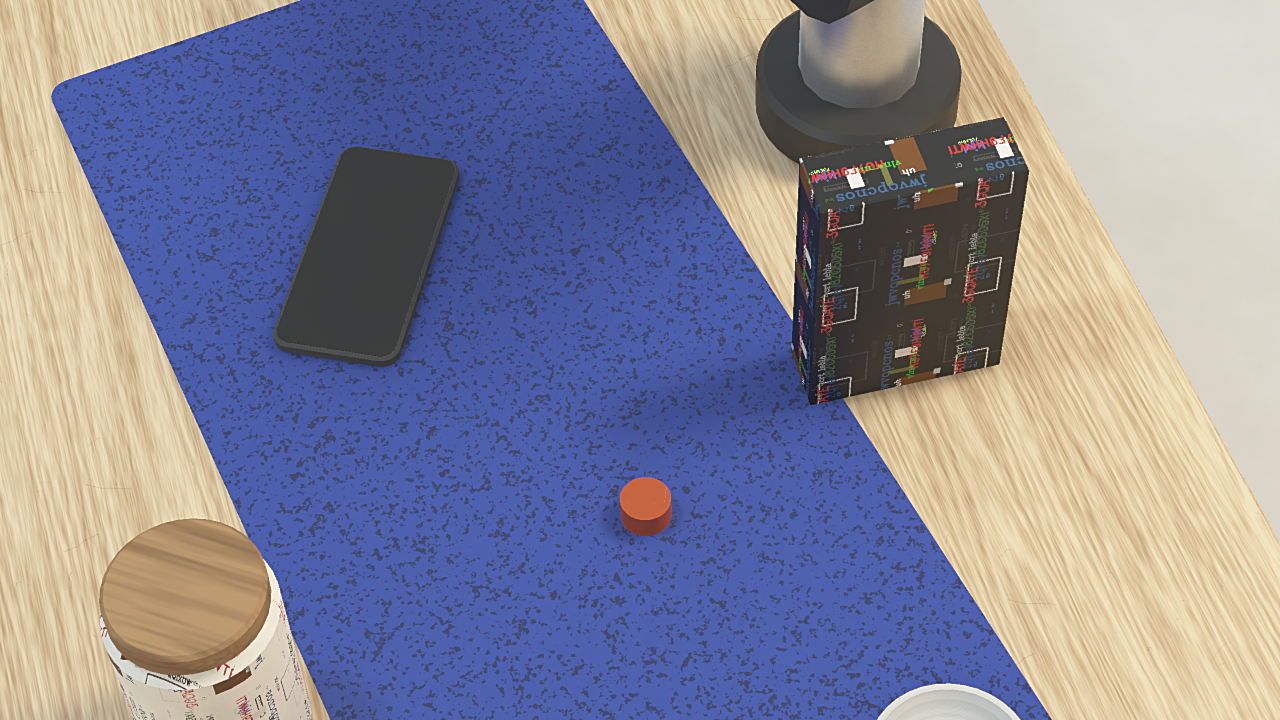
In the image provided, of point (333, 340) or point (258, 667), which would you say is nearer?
point (258, 667)

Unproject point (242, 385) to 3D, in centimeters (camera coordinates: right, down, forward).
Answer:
(-20.8, 1.3, 129.8)

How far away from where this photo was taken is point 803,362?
127.5 cm

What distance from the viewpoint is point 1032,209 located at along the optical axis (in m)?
1.359

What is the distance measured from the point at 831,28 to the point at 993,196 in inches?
7.15

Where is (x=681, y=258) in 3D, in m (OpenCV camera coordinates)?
(0.022, -0.055, 1.343)

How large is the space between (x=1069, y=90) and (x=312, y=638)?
4.130 ft

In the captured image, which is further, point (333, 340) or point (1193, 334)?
point (1193, 334)

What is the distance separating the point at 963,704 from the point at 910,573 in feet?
0.275

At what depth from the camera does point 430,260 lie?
1340 mm

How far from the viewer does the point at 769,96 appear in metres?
1.369

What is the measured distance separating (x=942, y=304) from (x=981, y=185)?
8.8 centimetres

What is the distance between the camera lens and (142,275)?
4.411 ft

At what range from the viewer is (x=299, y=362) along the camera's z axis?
1.307 metres

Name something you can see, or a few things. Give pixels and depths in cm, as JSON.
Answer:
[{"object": "phone", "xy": [367, 257], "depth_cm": 133.8}, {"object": "box", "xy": [905, 258], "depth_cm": 120.2}]

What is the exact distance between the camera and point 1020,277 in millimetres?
1331

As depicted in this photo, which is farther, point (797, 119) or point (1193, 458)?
point (797, 119)

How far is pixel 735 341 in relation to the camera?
4.292ft
